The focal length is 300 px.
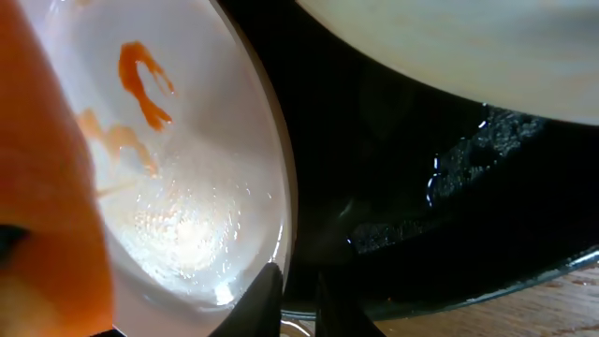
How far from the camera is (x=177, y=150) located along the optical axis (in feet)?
0.44

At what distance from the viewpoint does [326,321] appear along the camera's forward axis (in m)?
0.07

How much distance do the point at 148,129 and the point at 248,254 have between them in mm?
74

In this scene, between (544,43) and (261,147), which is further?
(261,147)

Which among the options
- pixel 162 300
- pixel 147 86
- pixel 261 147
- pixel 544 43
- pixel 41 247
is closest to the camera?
pixel 544 43

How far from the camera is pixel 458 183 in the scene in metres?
0.09

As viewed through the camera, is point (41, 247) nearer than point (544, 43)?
No

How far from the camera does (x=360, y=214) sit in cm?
11.1

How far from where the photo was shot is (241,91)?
108 mm

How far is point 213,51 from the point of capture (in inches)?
4.27

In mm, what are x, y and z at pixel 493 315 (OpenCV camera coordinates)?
(68, 51, 104)

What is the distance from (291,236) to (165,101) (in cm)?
7.8

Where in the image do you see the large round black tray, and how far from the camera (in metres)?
(422, 187), 0.095 metres

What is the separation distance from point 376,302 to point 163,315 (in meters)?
0.12

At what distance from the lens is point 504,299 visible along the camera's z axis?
0.10 meters

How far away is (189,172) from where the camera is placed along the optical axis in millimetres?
135

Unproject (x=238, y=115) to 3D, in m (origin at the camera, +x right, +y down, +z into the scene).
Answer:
(-0.022, -0.019, 0.113)

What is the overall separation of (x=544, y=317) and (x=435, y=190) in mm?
55
